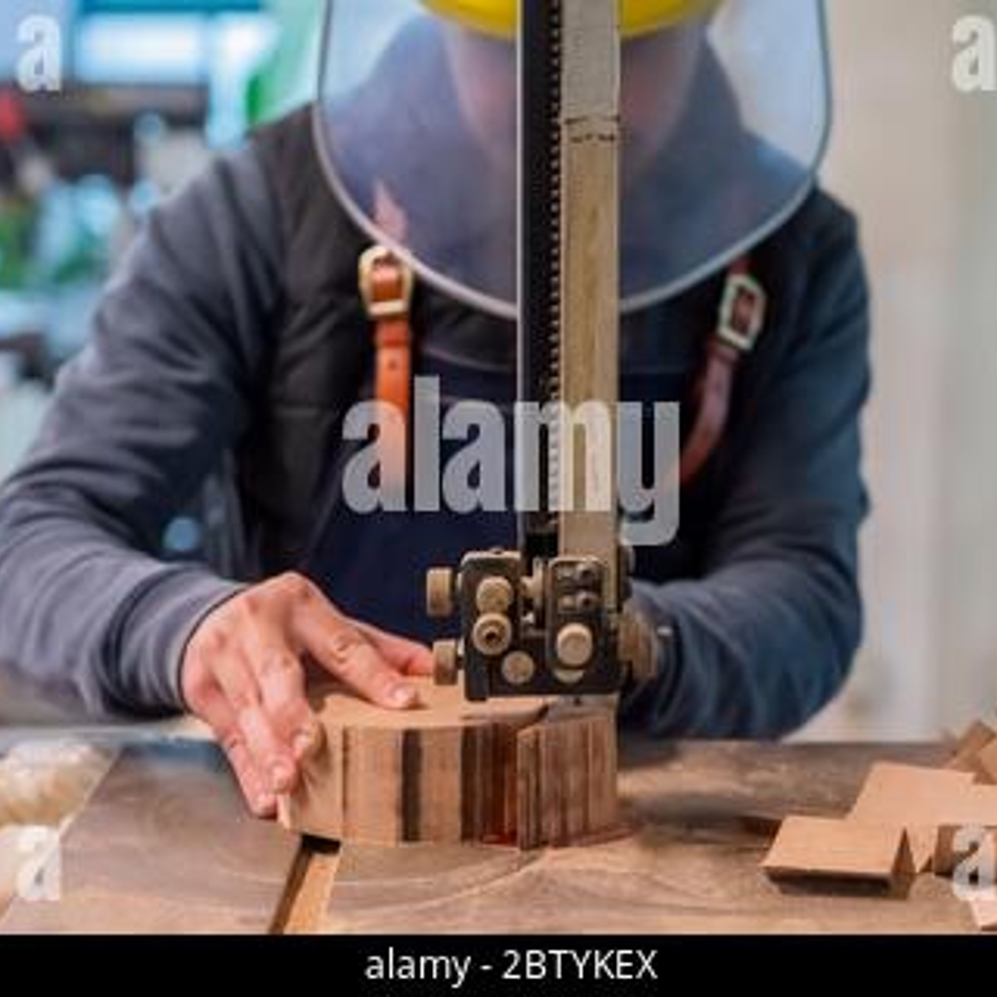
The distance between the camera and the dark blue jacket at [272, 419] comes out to 216 cm.
